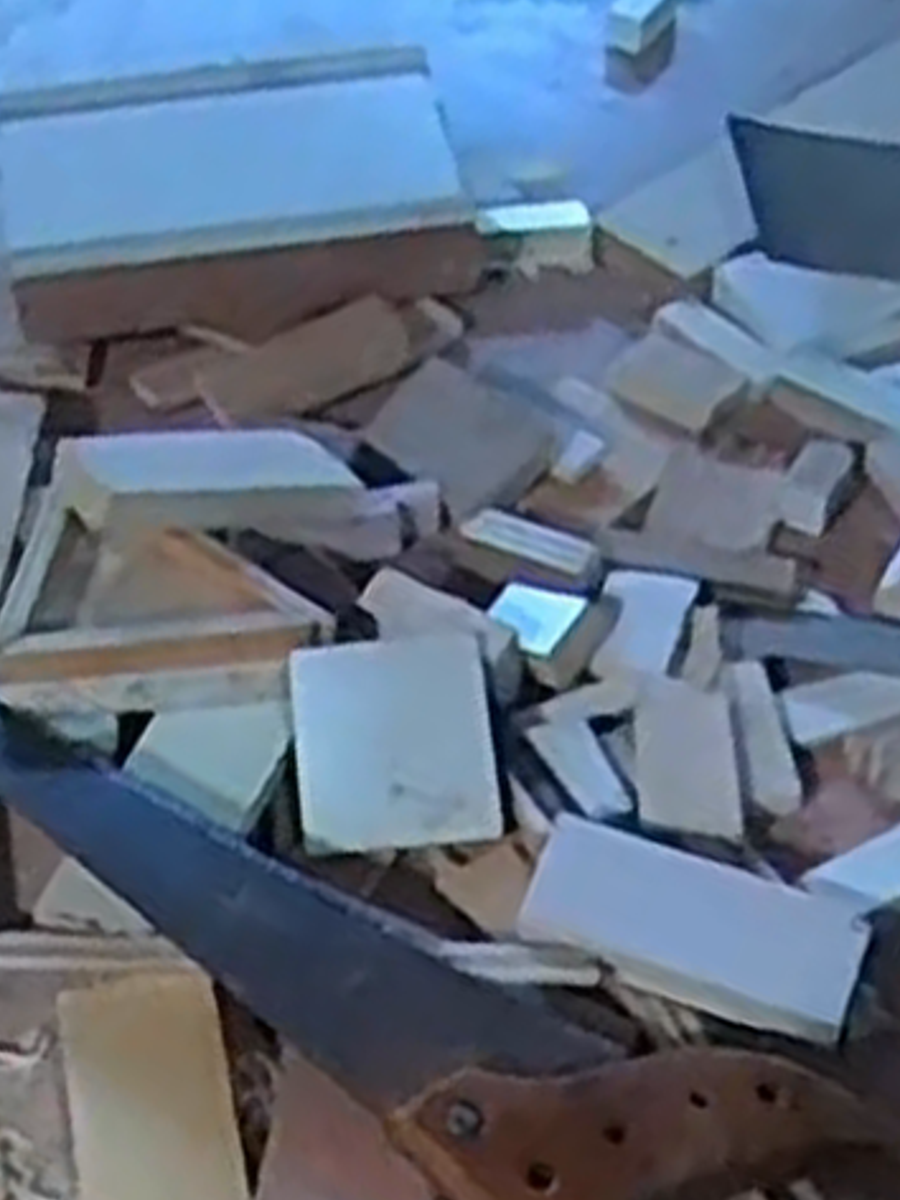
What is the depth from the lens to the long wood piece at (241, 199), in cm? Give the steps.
Edge pixels: (3, 236), (459, 173)
True size across the view ≈ 21.0 cm
Size in pixels = √((459 - 3)² + (236 - 173)²) = 460 px
Focal length ≈ 1990 px
Distance = focal length × true size / size in pixels = 1990 × 21.0 / 460 = 90.8 cm
